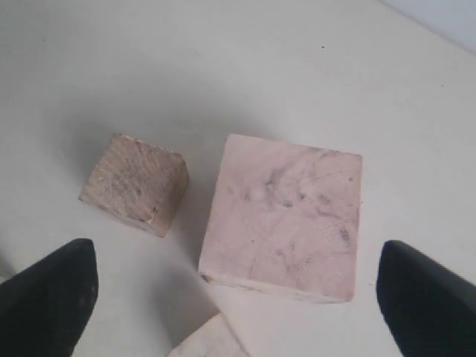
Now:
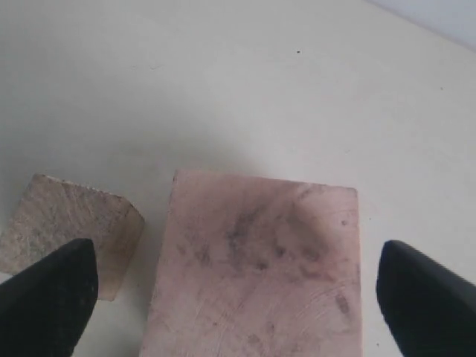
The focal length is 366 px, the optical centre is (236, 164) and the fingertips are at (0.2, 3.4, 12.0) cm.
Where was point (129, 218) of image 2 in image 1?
[182, 173]
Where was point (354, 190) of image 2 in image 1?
[360, 156]
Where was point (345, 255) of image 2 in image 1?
[349, 202]
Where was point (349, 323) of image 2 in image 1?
[348, 247]
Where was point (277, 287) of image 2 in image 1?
[298, 220]
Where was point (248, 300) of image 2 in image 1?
[277, 227]
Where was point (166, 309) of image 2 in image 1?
[219, 229]
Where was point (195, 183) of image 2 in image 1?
[241, 143]
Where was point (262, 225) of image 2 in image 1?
[289, 177]
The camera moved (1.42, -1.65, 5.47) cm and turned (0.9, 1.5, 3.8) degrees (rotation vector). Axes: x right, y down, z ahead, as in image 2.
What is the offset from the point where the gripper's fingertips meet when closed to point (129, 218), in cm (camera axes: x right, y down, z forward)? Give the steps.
Same point in image 1: (182, 173)
Lens distortion: small
Corrected for the turn = (182, 173) rotated by (-0.9, -1.5, -3.8) degrees = (173, 183)
Shift in x = 173 - 129 = 44 px
Pixels from centre = 173 - 236 = -63 px
Depth = (focal length * move right - pixels from centre * move ahead) / shift = (366 * 1.42 - (-63) * 5.47) / 44 = (519.72 - (-344.61)) / 44 = 864.33 / 44 = 19.6 cm
Right of the camera = (x - centre x) * depth / focal length = (129 - 236) * 19.6 / 366 = -5.7 cm
Down from the camera = (y - centre y) * depth / focal length = (218 - 164) * 19.6 / 366 = 2.9 cm
Offset = (right, down, depth) - fingertips = (-5.7, 2.9, 19.6) - (0.2, 3.4, 12.0) = (-5.9, -0.5, 7.6) cm
If I closed now, would that point be between the fingertips? no
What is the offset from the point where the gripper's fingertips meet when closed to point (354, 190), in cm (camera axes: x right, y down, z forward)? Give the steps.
Same point in image 1: (360, 156)
Lens distortion: small
Corrected for the turn = (360, 156) rotated by (-0.9, -1.5, -3.8) degrees = (349, 154)
Shift in y = 154 - 190 = -36 px
Pixels from centre = 154 - 164 = -10 px
Depth = (focal length * move down - pixels from centre * move ahead) / shift = (366 * (-1.65) - (-10) * 5.47) / (-36) = (-603.9 - (-54.7)) / (-36) = -549.2 / (-36) = 15.3 cm
Right of the camera = (x - centre x) * depth / focal length = (354 - 236) * 15.3 / 366 = 4.9 cm
Down from the camera = (y - centre y) * depth / focal length = (190 - 164) * 15.3 / 366 = 1.1 cm
Offset = (right, down, depth) - fingertips = (4.9, 1.1, 15.3) - (0.2, 3.4, 12.0) = (4.7, -2.3, 3.3) cm
If I closed now, would that point be between the fingertips? no
